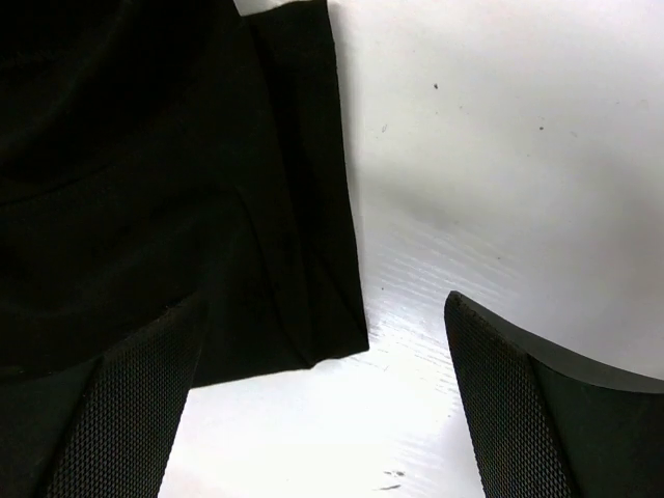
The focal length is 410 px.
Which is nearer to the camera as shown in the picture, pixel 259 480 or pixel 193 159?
pixel 193 159

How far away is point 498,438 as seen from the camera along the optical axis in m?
0.097

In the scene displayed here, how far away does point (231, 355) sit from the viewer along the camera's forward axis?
189 millimetres

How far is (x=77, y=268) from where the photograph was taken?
0.618 feet

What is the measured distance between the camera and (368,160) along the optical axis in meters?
0.166

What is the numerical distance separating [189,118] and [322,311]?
0.100m

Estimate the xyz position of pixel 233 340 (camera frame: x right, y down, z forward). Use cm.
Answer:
(-4.9, 4.4, 18.7)

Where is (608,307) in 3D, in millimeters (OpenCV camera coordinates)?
(119, 27, 180)

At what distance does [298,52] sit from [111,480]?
143mm

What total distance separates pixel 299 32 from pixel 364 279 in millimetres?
103

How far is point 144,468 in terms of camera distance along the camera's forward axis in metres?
0.101

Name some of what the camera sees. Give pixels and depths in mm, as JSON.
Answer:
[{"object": "black clothing", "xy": [157, 166], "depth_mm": 170}]

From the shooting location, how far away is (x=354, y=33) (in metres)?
0.151

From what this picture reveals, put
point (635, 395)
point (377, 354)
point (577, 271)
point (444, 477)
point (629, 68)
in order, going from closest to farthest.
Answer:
point (635, 395)
point (629, 68)
point (577, 271)
point (377, 354)
point (444, 477)

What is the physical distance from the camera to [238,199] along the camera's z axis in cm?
17.2

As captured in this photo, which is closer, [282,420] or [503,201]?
[503,201]

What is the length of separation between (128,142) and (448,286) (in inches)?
5.91

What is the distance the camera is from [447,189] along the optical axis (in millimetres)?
168
